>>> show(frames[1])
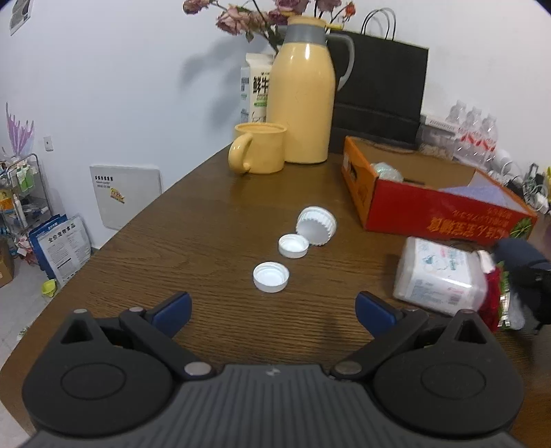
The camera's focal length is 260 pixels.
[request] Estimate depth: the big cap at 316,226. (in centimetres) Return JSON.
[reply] {"result_cm": 25.6}
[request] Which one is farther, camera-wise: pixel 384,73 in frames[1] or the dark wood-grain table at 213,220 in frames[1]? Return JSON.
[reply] {"result": "pixel 384,73 in frames[1]"}
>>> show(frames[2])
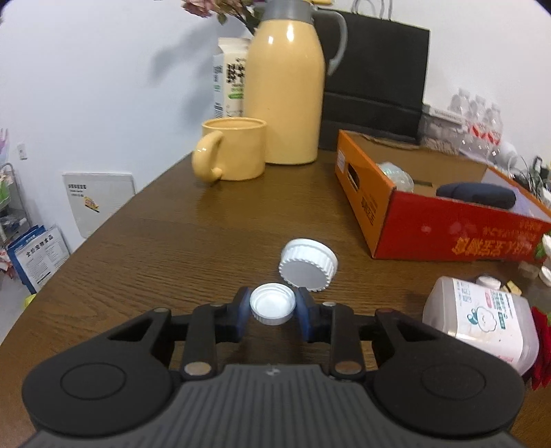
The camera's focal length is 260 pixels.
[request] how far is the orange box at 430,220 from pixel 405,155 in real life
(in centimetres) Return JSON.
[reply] {"result_cm": 23.8}
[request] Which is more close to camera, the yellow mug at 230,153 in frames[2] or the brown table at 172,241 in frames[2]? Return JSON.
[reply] {"result": "brown table"}
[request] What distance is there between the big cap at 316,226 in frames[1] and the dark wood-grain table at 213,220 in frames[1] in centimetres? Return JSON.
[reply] {"result_cm": 12.8}
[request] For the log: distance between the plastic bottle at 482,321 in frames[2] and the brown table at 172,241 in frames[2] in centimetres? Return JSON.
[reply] {"result_cm": 25.9}
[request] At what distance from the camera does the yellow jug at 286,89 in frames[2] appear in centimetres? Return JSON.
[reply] {"result_cm": 35.5}
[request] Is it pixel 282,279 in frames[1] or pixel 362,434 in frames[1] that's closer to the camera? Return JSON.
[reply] {"result": "pixel 362,434 in frames[1]"}
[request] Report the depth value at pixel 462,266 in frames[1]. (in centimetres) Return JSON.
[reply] {"result_cm": 18.3}
